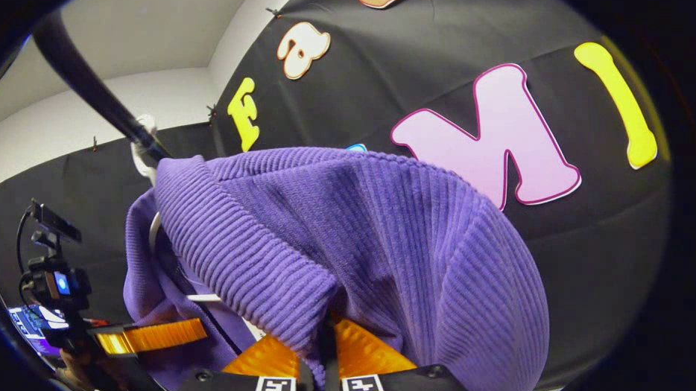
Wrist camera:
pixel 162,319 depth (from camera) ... 130 millimetres
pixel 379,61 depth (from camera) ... 484 millimetres
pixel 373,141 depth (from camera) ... 552 millimetres
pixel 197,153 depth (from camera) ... 1111 millimetres
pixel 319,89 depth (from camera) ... 622 millimetres
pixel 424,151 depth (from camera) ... 473 millimetres
